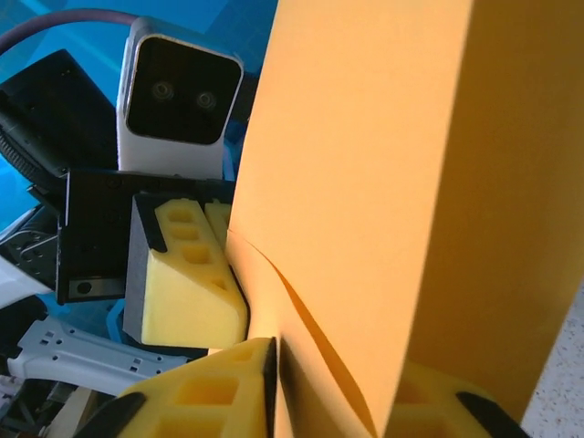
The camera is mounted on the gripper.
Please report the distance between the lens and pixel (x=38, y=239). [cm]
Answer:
24.5 cm
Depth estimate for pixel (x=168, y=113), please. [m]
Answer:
0.154 m
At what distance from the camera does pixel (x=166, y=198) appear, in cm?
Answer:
14.6 cm
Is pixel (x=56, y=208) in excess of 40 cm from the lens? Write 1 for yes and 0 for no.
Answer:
0
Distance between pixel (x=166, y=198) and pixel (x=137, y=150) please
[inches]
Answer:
1.2 in
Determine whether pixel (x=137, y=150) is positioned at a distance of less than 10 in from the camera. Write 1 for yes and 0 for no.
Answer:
1
